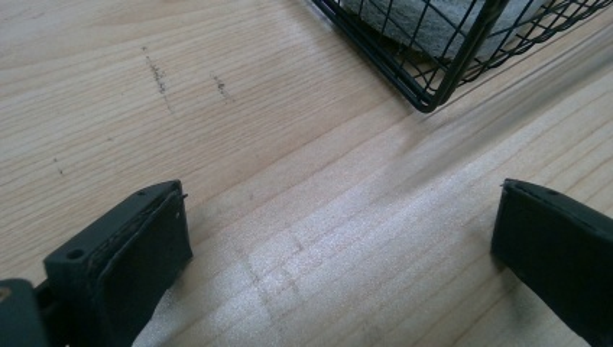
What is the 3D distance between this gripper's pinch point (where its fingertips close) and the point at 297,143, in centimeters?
2.3

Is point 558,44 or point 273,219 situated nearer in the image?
point 273,219

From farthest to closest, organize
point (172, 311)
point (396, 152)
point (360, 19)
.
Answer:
point (360, 19), point (396, 152), point (172, 311)

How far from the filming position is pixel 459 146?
11.5 centimetres

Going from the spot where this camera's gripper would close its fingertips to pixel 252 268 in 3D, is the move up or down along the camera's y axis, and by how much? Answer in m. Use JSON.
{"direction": "down", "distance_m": 0.021}

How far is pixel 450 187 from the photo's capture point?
107 mm

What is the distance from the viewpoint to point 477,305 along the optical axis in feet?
0.297

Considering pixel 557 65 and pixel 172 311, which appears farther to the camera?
pixel 557 65

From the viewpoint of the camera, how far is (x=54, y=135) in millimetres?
118

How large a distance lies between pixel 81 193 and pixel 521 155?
156 mm

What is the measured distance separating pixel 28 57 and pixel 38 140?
48 mm

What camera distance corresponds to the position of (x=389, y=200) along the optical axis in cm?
10.5

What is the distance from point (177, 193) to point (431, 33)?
0.338ft

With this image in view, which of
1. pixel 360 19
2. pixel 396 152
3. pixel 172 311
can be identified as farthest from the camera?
pixel 360 19

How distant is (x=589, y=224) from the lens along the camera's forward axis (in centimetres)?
6.1

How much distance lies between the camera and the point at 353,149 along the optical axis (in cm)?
11.4

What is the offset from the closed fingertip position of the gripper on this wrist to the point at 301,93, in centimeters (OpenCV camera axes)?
(-1.2, -4.0, 1.3)

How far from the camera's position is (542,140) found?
116mm

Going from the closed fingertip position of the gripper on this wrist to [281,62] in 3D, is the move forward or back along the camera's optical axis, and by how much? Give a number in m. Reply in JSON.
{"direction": "forward", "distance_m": 0.020}

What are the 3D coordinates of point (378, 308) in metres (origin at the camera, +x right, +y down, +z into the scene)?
(0.021, 0.039, 0.090)

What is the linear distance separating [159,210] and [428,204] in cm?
8.1

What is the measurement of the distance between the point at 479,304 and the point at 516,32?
11.8cm

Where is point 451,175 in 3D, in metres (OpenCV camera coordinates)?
(0.051, 0.001, 0.110)

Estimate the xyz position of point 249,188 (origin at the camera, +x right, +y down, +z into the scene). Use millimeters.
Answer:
(-20, 5, 108)

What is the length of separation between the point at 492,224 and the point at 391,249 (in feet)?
0.114

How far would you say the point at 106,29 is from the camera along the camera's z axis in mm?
144
